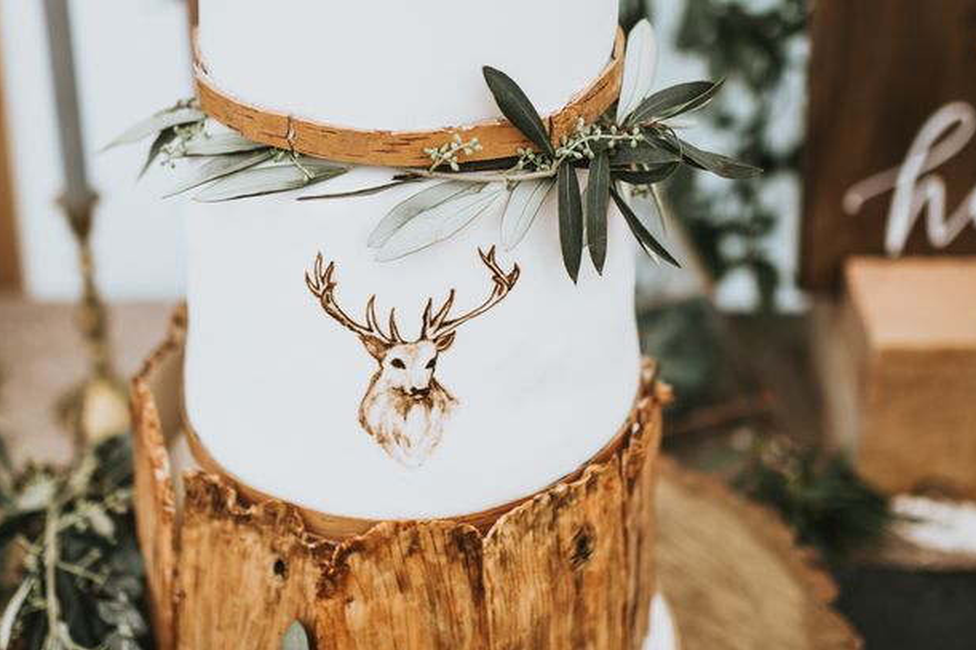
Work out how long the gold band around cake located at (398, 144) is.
17.8 centimeters
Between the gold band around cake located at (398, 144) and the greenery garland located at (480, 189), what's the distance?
4.1 centimeters
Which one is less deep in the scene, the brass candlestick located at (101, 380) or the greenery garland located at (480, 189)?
The greenery garland
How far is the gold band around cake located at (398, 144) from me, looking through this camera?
94.0 centimeters
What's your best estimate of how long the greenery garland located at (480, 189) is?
27.1 centimeters
